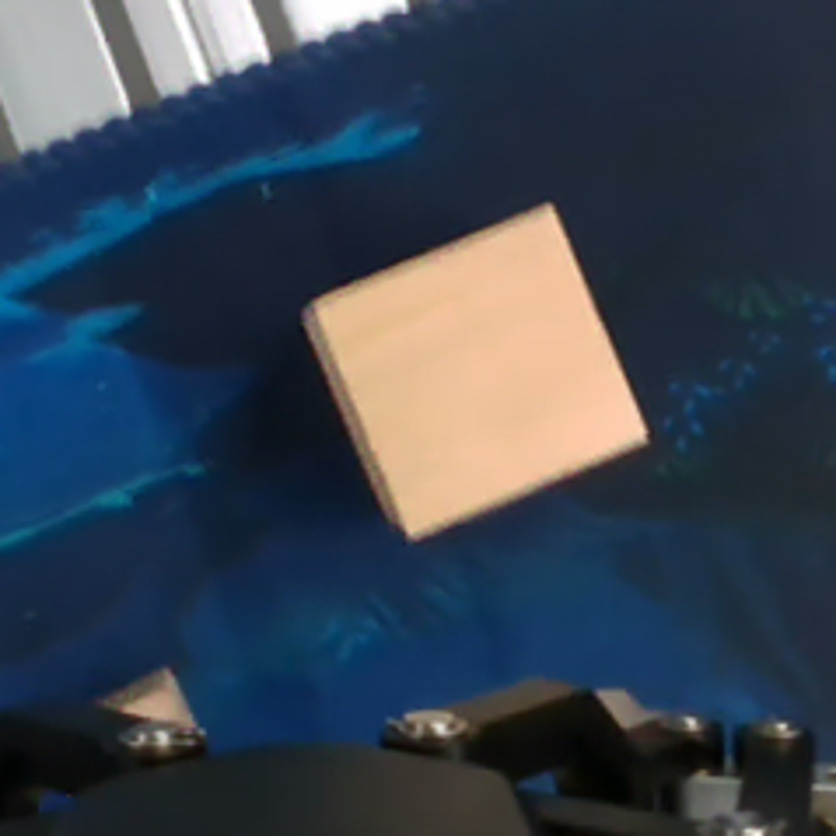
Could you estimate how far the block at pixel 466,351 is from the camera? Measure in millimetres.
Close to 365 millimetres.
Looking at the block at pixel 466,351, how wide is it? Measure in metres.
Best guess: 0.063 metres.
